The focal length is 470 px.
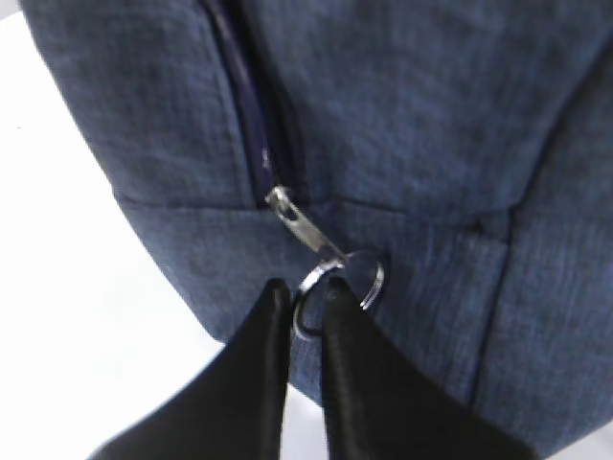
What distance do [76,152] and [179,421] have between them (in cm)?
31.8

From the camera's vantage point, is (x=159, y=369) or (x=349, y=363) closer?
(x=349, y=363)

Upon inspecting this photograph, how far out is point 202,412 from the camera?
6.7 cm

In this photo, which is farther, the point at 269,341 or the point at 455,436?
the point at 269,341

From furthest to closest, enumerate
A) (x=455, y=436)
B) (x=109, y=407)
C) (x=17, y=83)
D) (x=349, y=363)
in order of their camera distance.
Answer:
(x=17, y=83), (x=109, y=407), (x=349, y=363), (x=455, y=436)

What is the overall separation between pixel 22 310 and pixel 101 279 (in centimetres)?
4.1

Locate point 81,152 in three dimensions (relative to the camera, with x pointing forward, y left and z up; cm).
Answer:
(33.5, 16.1, 4.2)

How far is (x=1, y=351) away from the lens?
225 millimetres

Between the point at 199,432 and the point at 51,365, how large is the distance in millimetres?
185

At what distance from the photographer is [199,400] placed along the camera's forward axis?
0.07 metres

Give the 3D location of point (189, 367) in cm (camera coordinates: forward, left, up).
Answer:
(19.2, 4.9, -6.3)

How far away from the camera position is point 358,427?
0.209ft

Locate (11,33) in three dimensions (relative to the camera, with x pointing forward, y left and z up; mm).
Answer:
(562, 352, 213)

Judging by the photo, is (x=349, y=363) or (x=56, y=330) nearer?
(x=349, y=363)

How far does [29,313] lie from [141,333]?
0.232 feet

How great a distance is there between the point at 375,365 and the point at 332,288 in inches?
1.36

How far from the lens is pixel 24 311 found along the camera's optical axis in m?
0.24

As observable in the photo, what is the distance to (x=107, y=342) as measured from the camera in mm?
212

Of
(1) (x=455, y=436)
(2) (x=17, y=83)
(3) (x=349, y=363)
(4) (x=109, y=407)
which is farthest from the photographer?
(2) (x=17, y=83)

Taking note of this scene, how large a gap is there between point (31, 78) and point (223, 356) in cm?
47.1

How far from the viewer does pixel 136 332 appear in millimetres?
212

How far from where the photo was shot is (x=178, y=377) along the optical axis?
7.51 inches

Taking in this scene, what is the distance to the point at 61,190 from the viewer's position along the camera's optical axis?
0.31m
